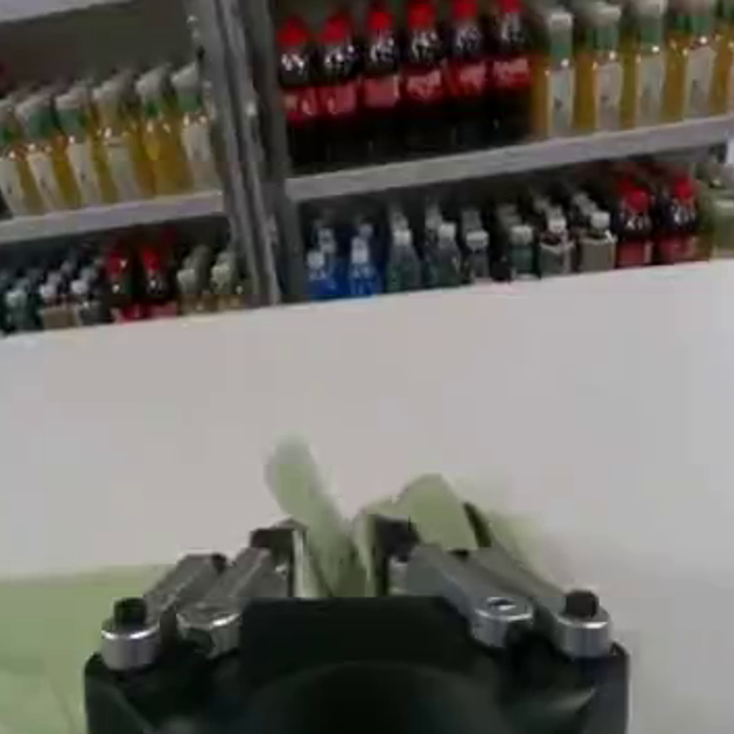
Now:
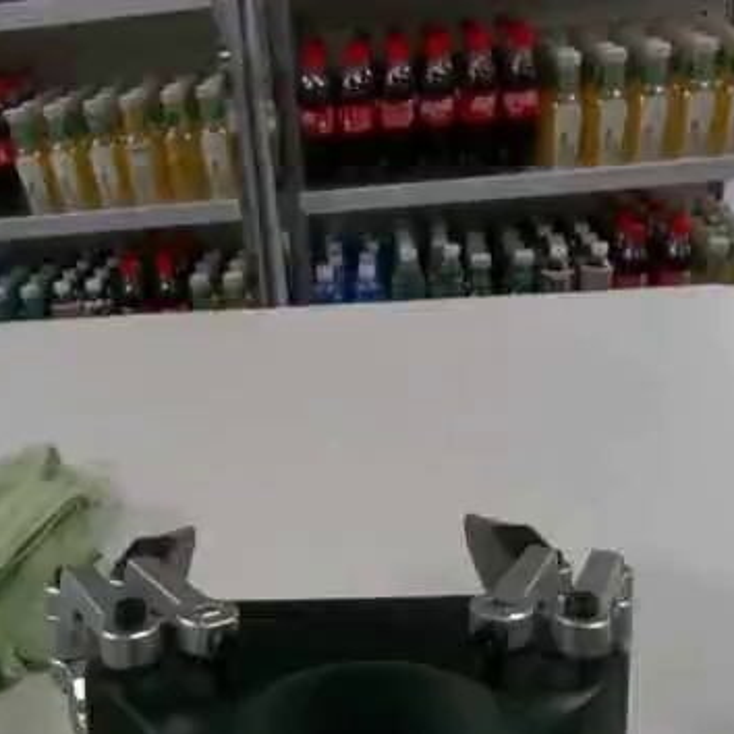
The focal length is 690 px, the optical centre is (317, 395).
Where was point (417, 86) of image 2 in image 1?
[402, 60]
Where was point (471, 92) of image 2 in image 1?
[459, 63]
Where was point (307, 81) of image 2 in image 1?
[287, 63]
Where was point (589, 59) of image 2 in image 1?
[581, 20]
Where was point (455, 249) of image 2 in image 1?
[450, 229]
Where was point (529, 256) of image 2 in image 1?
[527, 231]
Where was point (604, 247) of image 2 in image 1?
[604, 218]
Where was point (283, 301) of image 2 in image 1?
[275, 294]
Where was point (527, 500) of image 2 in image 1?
[542, 520]
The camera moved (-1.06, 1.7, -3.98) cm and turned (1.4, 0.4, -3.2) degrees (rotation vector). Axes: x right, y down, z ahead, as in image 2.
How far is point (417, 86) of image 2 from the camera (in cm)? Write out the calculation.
In image 1: (402, 60)
Lens distortion: small
With the camera's turn undone = (402, 60) rotated by (-1.4, -0.4, 3.2) degrees = (414, 86)
Shift in x = 414 - 417 = -3 px, too small to triangulate
Estimated depth ≈ 120.1 cm
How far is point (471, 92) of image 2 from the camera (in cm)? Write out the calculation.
In image 1: (459, 63)
Lens distortion: small
With the camera's turn undone = (459, 63) rotated by (-1.4, -0.4, 3.2) degrees = (470, 92)
Shift in x = 470 - 471 = -1 px, too small to triangulate
Estimated depth ≈ 118.6 cm
